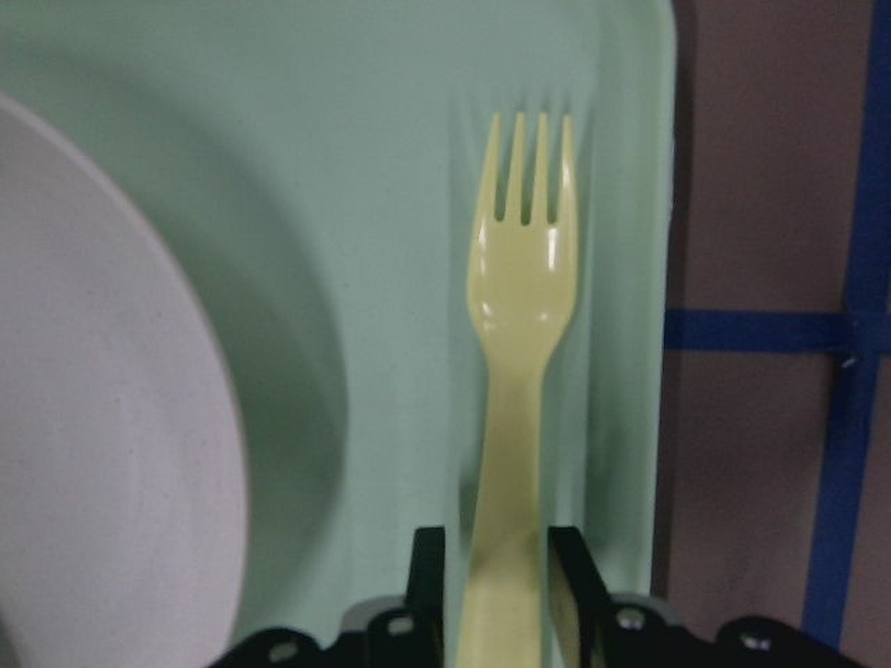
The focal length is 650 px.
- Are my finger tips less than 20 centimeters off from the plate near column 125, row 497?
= yes
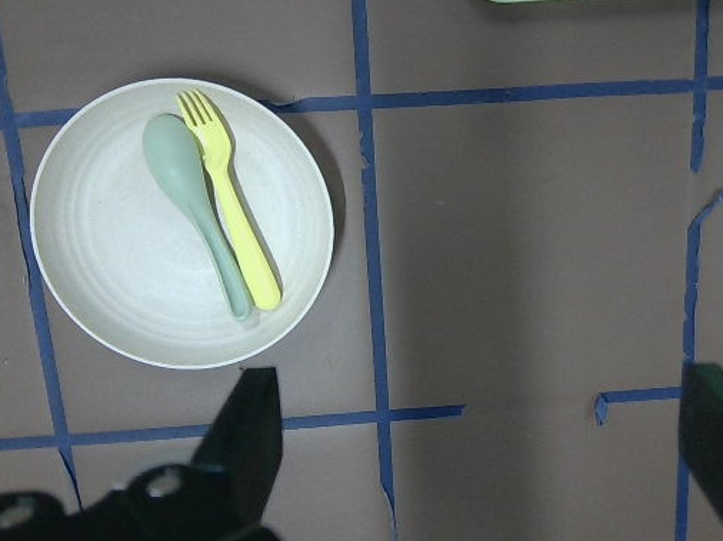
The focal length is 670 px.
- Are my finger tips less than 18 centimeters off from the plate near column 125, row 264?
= no
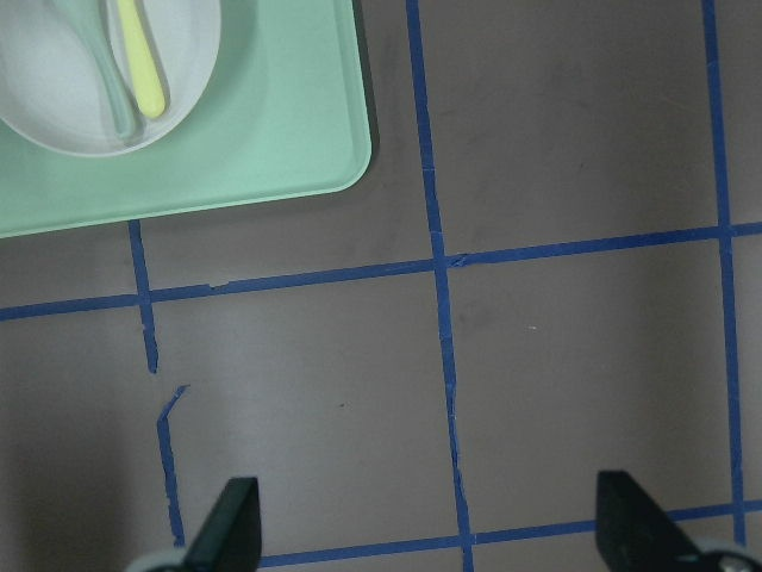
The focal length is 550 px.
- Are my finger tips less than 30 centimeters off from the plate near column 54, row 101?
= no
